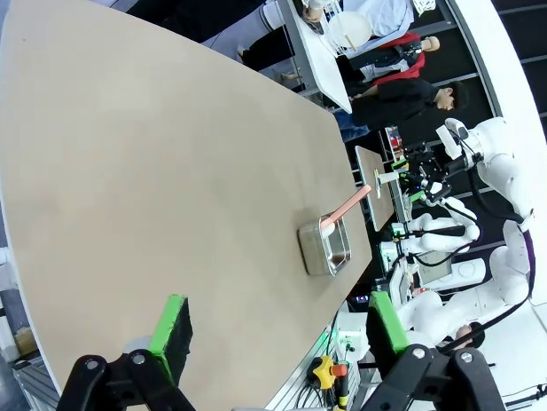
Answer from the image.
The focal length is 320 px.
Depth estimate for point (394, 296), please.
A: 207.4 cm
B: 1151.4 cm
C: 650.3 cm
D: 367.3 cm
A

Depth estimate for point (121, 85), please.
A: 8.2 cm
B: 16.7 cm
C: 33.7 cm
C

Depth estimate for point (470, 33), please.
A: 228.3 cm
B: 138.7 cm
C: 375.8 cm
C

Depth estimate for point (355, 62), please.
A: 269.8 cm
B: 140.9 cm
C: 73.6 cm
A

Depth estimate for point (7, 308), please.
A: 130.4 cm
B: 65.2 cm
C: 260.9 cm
B

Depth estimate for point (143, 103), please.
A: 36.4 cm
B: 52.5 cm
A

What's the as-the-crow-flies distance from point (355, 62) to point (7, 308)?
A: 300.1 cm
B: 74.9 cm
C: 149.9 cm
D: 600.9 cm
A

